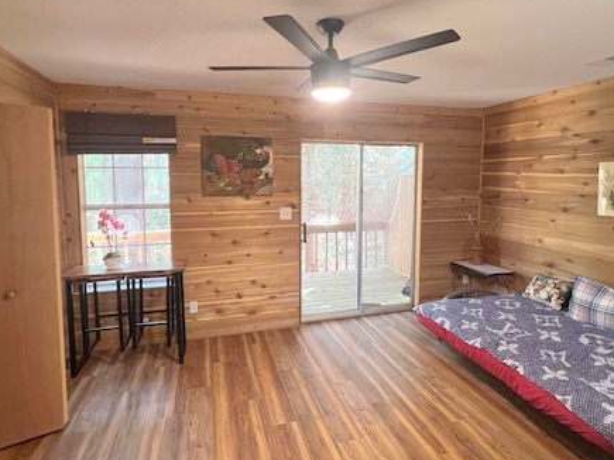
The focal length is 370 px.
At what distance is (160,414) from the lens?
2.71 meters

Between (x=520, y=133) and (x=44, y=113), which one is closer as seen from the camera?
(x=44, y=113)

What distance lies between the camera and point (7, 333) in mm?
2301

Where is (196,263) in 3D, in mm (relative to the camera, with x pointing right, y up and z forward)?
(-1133, -328, 3905)

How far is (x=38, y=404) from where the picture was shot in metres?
2.44

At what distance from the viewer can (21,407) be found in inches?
94.4

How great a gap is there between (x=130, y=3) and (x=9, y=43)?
1190 mm

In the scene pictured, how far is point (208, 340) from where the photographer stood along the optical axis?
13.0 ft

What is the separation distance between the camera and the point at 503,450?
2360 millimetres

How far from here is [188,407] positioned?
280 centimetres

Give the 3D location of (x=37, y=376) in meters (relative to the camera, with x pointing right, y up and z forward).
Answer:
(-1.68, -0.90, 2.41)

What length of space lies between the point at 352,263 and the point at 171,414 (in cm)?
265

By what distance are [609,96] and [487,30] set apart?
1924 mm

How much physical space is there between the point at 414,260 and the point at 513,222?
1.21 m

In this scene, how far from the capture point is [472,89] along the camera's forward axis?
11.9 feet

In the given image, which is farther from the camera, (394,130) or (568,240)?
(394,130)

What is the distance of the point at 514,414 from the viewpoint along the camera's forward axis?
2.72 metres

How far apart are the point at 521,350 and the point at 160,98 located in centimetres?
381

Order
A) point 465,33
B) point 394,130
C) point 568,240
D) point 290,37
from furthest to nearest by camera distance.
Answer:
point 394,130 > point 568,240 > point 465,33 > point 290,37

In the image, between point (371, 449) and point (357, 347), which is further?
point (357, 347)

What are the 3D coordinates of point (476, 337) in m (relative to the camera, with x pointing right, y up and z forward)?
(1.39, -0.87, 3.11)

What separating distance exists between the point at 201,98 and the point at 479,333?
3.35 metres

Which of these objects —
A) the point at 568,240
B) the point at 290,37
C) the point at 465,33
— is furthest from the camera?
the point at 568,240
